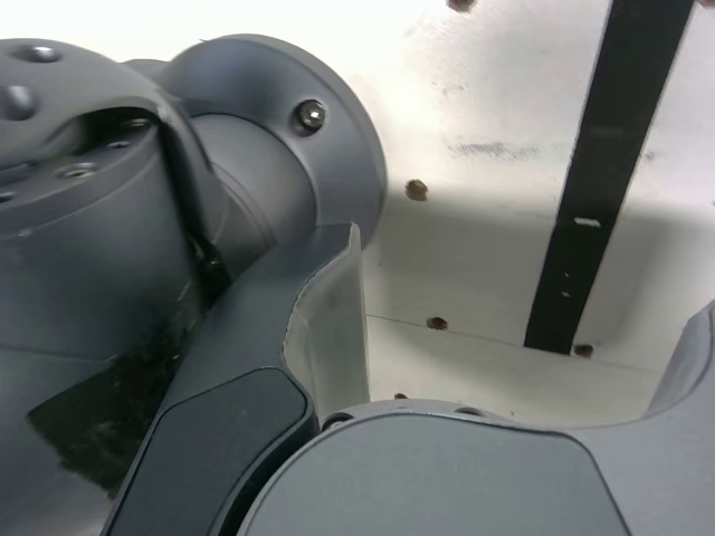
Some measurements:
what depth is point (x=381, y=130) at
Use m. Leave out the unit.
0.16
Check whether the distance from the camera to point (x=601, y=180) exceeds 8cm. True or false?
true
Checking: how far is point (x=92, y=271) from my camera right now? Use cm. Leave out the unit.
8
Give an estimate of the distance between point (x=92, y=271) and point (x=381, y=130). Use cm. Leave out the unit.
11
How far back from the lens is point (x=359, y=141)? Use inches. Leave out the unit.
6
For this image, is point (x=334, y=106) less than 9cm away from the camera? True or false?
false
